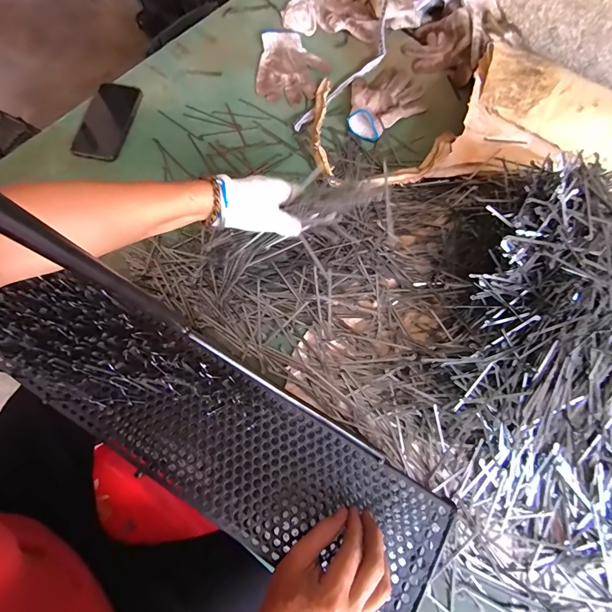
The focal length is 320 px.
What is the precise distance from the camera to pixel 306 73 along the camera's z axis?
0.64 m

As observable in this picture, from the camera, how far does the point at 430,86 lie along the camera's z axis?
2.167 ft

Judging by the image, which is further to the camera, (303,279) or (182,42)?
(182,42)

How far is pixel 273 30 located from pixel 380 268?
0.56 m

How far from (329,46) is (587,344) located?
0.72 metres

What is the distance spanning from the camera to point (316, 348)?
0.47 meters

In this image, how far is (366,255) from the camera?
51.5 centimetres

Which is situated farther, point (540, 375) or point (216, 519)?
point (540, 375)

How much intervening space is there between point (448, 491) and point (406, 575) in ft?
0.44

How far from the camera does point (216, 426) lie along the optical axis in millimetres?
356

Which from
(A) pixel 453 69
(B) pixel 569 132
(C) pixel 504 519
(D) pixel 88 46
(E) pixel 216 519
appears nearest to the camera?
(E) pixel 216 519

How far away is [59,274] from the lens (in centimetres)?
35.7

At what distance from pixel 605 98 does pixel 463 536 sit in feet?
2.52

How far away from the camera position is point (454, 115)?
0.65 meters

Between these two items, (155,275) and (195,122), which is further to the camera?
(195,122)

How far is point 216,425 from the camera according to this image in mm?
357

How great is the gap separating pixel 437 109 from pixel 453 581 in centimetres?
77.2

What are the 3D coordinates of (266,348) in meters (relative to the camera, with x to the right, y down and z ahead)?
(-0.057, 0.062, 0.473)

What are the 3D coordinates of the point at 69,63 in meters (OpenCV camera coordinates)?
(-1.094, -1.123, 1.505)

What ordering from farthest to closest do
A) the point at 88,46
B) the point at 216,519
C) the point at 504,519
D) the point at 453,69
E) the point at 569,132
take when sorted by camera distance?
the point at 88,46
the point at 453,69
the point at 569,132
the point at 504,519
the point at 216,519

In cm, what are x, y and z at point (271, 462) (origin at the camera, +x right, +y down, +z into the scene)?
(-3.7, 16.8, 34.7)

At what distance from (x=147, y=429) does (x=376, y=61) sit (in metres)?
0.77

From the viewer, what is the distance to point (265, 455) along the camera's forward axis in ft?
1.15
